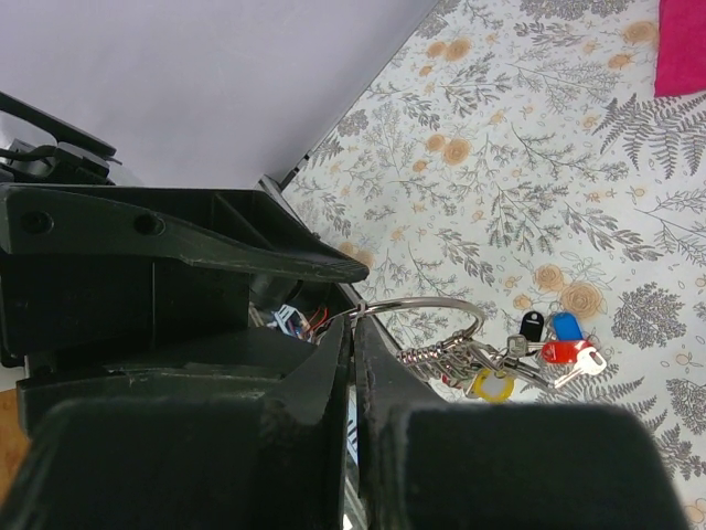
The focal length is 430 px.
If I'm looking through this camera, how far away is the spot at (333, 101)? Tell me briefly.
Looking through the camera, the spot at (333, 101) is about 806 mm away.
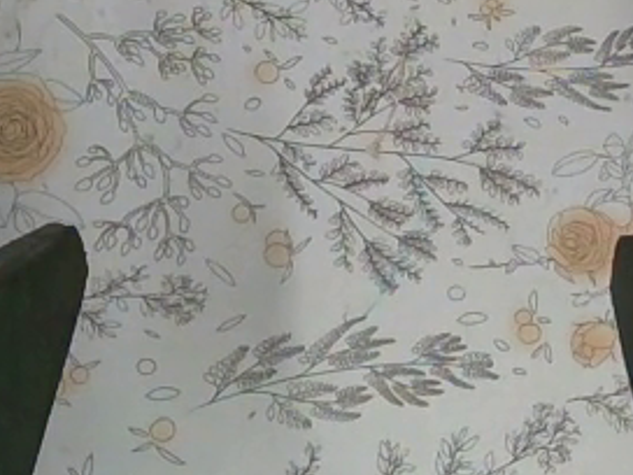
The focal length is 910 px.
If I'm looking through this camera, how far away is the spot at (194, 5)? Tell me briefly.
Looking through the camera, the spot at (194, 5) is about 343 mm away.
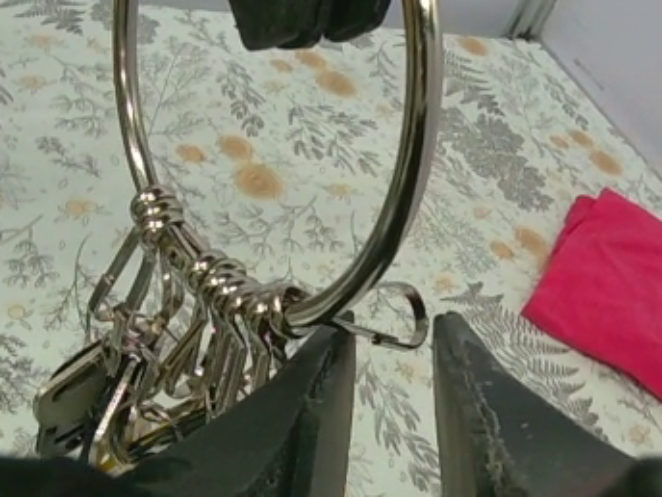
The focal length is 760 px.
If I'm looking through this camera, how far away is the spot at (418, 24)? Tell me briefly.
Looking through the camera, the spot at (418, 24) is about 110 mm away.
